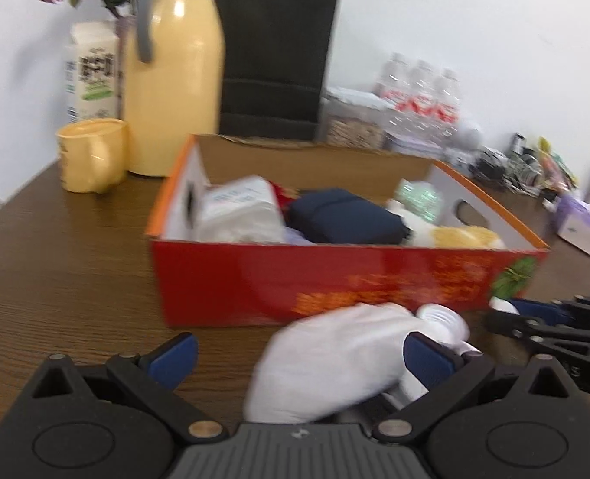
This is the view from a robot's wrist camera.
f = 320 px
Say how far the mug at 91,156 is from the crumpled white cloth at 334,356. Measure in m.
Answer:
about 0.323 metres
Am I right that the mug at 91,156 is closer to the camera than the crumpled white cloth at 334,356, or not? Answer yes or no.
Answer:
no
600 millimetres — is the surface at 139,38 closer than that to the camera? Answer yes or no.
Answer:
yes
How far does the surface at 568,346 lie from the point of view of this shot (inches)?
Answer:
about 5.1 inches
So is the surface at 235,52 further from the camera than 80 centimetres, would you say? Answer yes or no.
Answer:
no
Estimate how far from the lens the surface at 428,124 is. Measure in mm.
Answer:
about 611 millimetres
